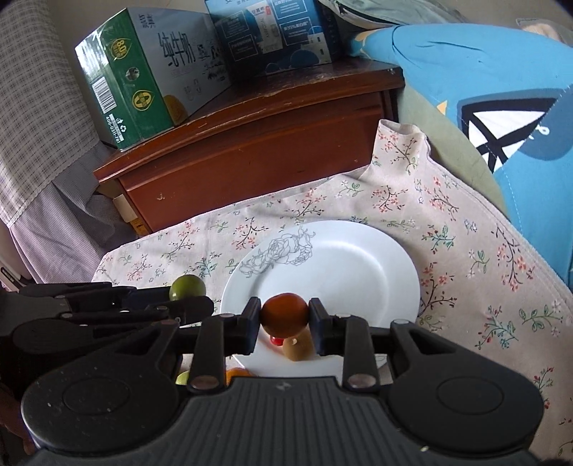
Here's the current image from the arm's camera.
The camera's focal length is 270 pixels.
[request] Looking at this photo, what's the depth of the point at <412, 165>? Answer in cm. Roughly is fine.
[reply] 31 centimetres.
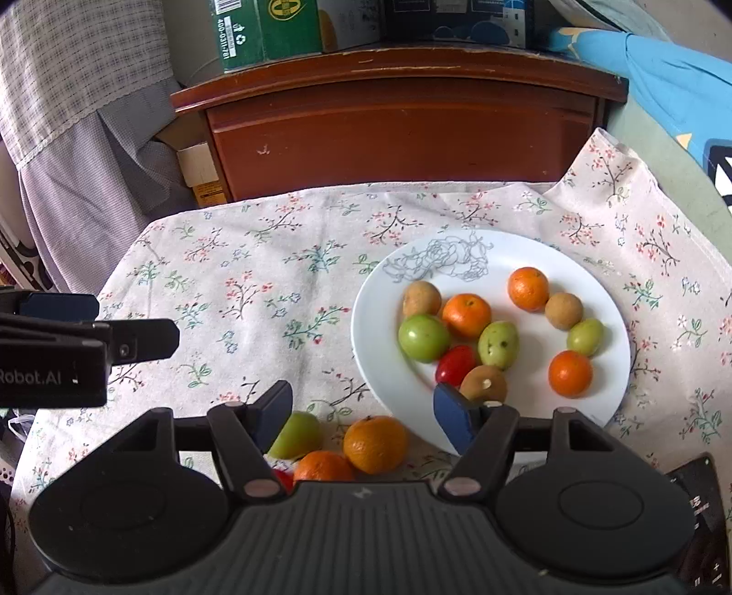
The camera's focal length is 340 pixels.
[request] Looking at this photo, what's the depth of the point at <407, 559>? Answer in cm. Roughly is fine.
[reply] 4 centimetres.
